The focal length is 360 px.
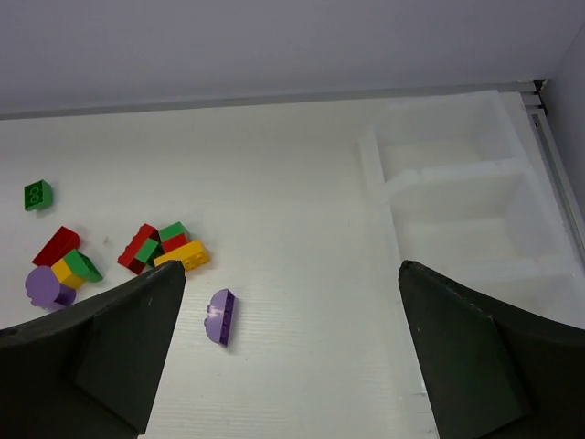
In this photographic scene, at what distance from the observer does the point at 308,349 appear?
0.413 m

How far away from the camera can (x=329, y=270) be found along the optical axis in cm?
45.6

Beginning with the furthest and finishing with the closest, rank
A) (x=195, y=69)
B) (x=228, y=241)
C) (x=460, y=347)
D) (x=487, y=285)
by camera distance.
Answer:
(x=195, y=69), (x=228, y=241), (x=487, y=285), (x=460, y=347)

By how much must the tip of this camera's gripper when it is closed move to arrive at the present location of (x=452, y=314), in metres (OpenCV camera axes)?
(0.045, 0.006, -0.050)

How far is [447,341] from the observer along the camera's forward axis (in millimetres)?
102

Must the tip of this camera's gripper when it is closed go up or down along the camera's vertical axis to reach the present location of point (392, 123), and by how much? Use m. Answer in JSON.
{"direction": "up", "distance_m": 0.151}

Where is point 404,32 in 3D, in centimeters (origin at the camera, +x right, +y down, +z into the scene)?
(16.5, -26.6, 51.3)

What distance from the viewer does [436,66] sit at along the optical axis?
56.4 centimetres

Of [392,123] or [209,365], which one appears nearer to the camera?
[209,365]

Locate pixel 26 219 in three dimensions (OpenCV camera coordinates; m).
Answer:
(-0.414, 0.002, 0.562)

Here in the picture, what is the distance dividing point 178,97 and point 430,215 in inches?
18.56

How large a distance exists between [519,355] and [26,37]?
0.725 m

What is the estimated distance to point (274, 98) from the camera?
24.54 inches

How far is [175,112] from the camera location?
630 mm

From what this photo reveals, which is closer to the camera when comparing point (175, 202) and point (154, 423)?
point (154, 423)

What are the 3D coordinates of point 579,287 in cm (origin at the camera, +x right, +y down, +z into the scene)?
(27.2, 6.5, 33.3)

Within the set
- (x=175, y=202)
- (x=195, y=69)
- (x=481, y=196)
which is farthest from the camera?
(x=195, y=69)

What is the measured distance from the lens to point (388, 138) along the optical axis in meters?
0.522

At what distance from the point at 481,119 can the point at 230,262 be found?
0.391 meters

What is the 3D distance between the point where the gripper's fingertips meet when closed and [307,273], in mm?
313

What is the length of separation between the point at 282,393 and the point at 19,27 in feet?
2.097

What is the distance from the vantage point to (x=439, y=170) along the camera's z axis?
413 mm

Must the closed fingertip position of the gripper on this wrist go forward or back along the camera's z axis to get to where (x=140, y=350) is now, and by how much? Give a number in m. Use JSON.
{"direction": "back", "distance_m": 0.040}

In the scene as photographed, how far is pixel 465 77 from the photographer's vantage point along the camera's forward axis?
58.1cm

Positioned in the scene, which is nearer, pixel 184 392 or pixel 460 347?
pixel 460 347

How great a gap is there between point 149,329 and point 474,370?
0.095 metres

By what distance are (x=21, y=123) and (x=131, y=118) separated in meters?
0.228
